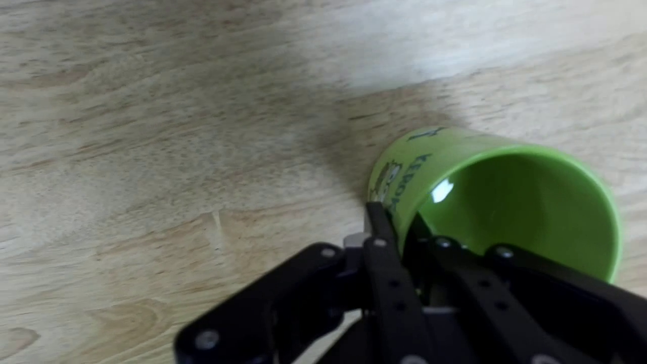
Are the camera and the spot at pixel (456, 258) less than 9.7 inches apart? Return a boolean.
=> True
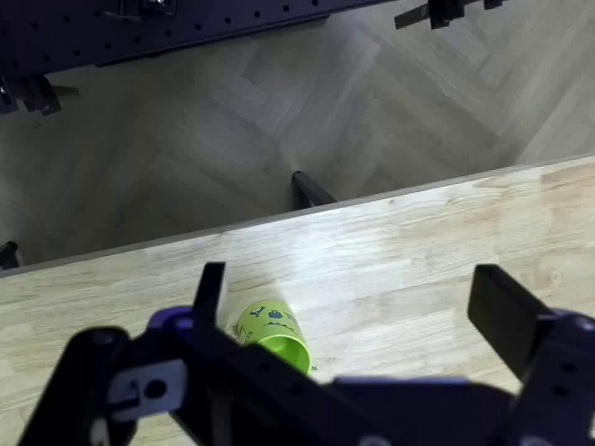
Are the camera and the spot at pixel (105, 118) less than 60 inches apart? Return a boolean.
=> True
